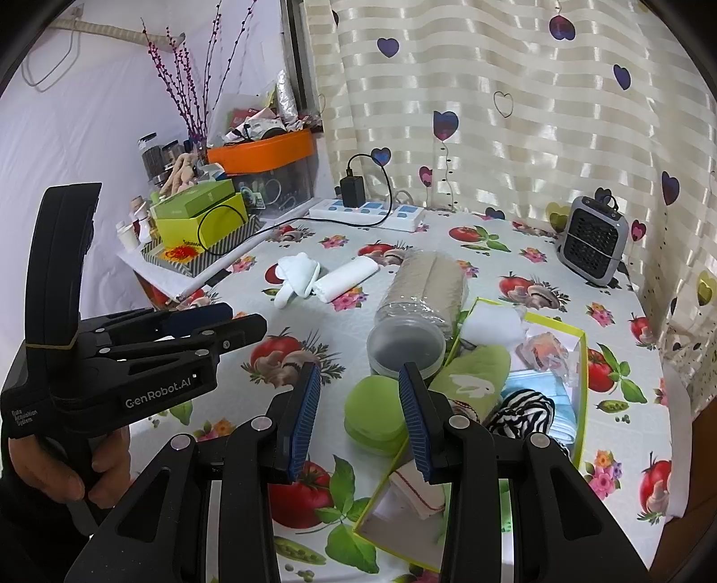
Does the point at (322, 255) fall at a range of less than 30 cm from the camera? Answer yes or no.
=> No.
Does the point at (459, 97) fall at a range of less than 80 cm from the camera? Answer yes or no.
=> Yes.
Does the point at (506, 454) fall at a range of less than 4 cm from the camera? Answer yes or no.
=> No.
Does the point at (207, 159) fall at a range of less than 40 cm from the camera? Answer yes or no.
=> No.
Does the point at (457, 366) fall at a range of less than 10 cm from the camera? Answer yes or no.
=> No.
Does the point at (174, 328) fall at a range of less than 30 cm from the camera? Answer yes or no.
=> Yes.
